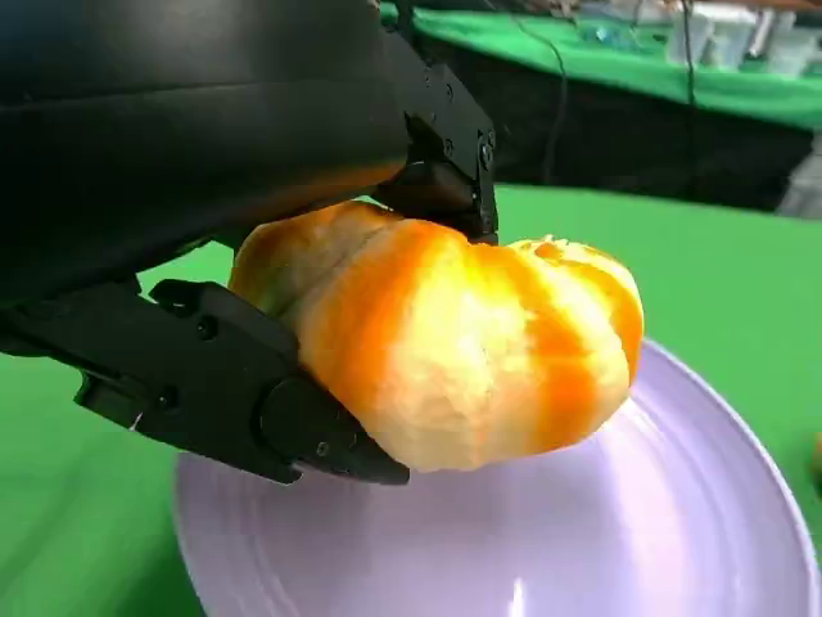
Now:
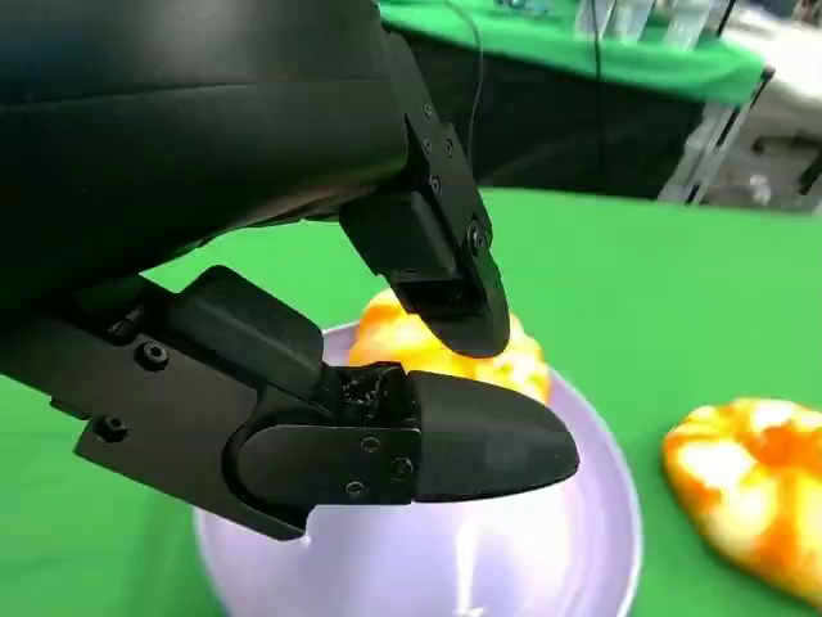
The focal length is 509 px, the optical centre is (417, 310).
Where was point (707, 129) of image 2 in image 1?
[818, 163]
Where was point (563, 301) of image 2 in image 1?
[660, 291]
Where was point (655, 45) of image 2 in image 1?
[756, 73]
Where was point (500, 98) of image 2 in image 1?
[582, 125]
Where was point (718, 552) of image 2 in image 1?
out of view
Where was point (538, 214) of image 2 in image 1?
[627, 214]
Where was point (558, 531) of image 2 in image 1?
[667, 533]
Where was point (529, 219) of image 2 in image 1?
[617, 217]
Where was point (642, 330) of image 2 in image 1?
[764, 327]
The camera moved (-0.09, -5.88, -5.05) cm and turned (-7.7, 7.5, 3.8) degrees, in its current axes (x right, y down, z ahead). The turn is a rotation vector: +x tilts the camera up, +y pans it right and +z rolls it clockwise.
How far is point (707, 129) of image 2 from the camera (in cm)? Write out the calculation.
Same point in image 1: (818, 163)
Lens distortion: small
Corrected for the turn = (818, 163) rotated by (7.7, -7.5, -3.8) degrees = (724, 79)
Parallax in y = 79 − 129 = -50 px
Pixels from centre = 79 − 310 = -231 px
Depth = (focal length × move down − pixels from centre × move ahead) / parallax = (509 × (-5.88) − (-231) × (-5.05)) / (-50) = (-2992.92 − 1166.55) / (-50) = -4159.47 / (-50) = 83.2 cm
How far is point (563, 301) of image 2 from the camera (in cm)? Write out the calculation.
Same point in image 1: (660, 291)
Lens distortion: small
Corrected for the turn = (660, 291) rotated by (7.7, -7.5, -3.8) degrees = (582, 211)
Parallax in y = 211 − 301 = -90 px
Pixels from centre = 211 − 310 = -99 px
Depth = (focal length × move down − pixels from centre × move ahead) / parallax = (509 × (-5.88) − (-99) × (-5.05)) / (-90) = (-2992.92 − 499.95) / (-90) = -3492.87 / (-90) = 38.8 cm
